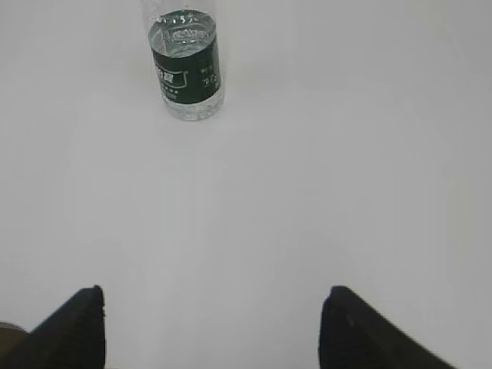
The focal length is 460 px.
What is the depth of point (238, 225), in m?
0.378
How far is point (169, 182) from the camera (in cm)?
40.3
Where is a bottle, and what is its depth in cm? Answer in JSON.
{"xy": [179, 25], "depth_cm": 35.6}
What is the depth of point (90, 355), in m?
0.106
